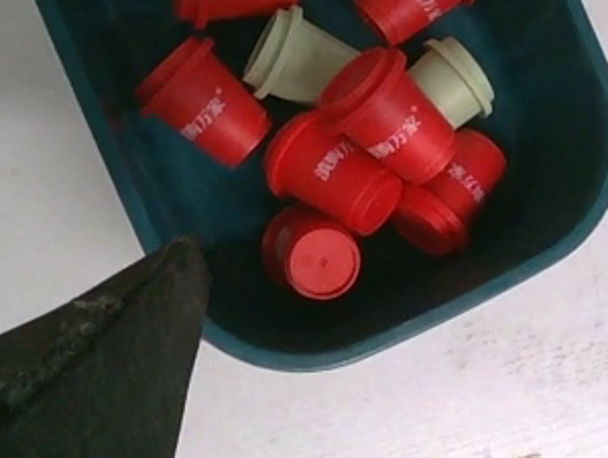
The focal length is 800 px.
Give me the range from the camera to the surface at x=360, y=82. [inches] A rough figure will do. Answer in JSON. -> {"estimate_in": 10}
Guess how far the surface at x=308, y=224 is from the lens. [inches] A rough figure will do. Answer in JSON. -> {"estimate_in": 11}
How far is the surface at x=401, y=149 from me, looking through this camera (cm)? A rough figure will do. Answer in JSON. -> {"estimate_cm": 26}
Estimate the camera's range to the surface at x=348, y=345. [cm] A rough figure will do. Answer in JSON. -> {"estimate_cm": 25}
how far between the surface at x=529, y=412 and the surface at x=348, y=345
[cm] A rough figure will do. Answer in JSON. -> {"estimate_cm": 11}
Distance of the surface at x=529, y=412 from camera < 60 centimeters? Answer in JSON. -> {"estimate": true}
